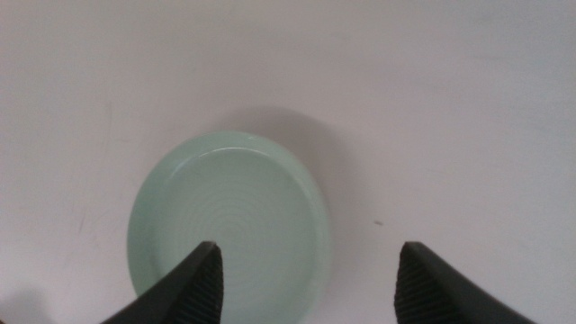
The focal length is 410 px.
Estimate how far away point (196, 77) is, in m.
0.408
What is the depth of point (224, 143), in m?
0.367
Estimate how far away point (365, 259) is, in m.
0.329
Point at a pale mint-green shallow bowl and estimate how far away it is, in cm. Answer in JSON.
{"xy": [229, 193], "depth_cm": 37.3}
